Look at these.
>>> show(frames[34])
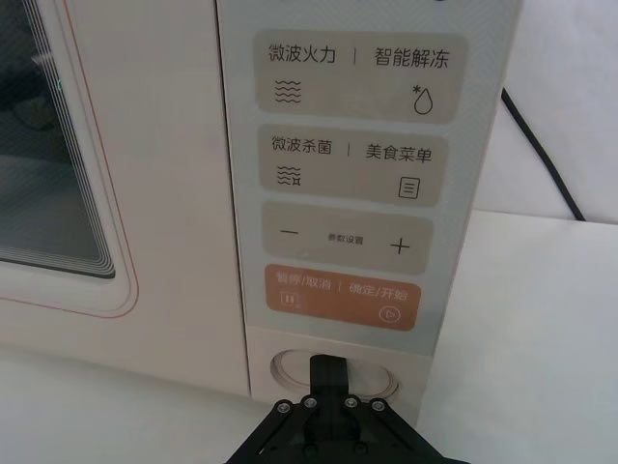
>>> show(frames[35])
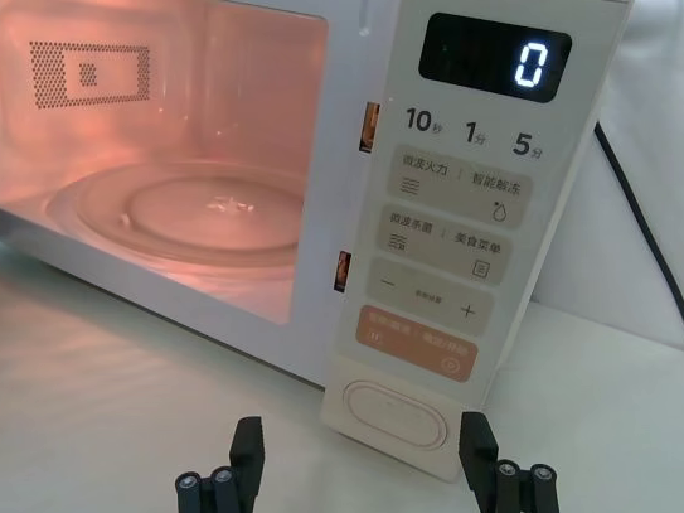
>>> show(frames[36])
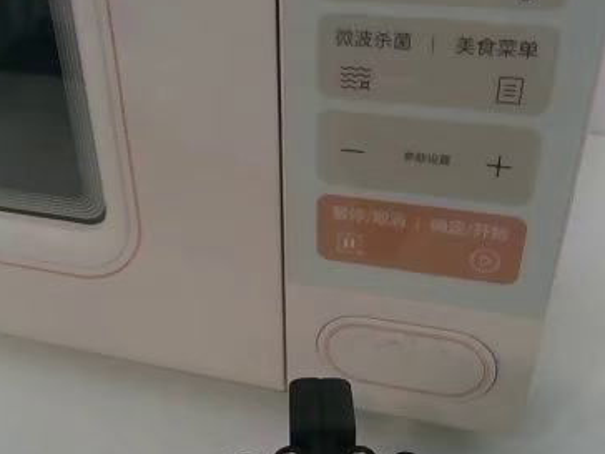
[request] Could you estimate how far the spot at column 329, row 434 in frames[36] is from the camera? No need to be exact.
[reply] 6 in
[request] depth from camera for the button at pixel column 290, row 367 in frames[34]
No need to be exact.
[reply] 7 in
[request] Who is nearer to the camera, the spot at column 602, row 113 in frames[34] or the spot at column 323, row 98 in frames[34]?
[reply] The spot at column 323, row 98 in frames[34]
